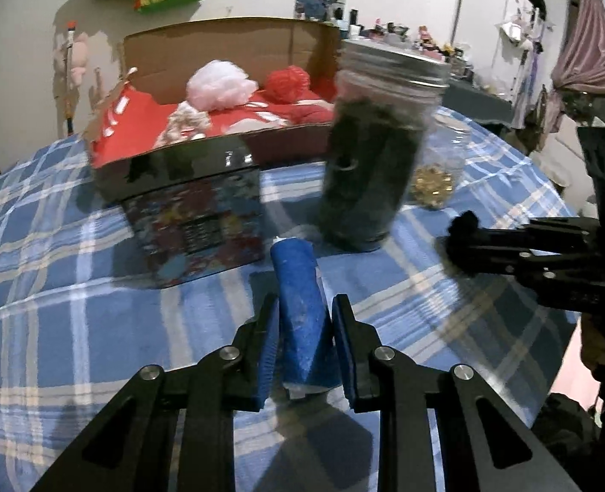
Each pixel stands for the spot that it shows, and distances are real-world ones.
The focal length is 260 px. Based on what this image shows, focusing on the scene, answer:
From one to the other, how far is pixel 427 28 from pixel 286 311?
2.066 metres

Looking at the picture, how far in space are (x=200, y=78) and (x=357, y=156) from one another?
0.277 metres

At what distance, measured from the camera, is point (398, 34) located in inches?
42.10

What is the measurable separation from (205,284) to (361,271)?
0.314 feet

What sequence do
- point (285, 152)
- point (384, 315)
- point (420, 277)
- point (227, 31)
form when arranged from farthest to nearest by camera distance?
point (227, 31), point (285, 152), point (420, 277), point (384, 315)

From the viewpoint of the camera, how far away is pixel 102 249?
0.488ft

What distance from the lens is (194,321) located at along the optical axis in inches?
5.04

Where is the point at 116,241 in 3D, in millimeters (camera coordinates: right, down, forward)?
(-133, -2, 155)

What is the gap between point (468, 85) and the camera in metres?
1.029

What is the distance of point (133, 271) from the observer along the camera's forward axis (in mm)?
142

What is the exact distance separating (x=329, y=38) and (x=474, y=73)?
1.428 meters

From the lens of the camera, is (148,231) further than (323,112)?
No

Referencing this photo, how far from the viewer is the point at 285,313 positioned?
11.2 centimetres

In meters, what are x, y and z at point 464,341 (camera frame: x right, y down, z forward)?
(0.098, 0.059, 0.131)

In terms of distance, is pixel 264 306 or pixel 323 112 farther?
pixel 323 112

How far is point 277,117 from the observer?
1.015ft

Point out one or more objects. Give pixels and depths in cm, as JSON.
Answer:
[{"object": "cardboard box", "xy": [222, 48], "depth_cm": 31.9}, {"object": "blue cloth roll", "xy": [301, 300], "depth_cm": 11.2}, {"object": "patterned tin", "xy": [198, 223], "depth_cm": 12.2}, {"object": "white puff", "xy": [222, 84], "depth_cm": 28.1}, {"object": "red pom-pom", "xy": [288, 82], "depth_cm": 33.9}]

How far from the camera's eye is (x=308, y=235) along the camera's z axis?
0.179 meters
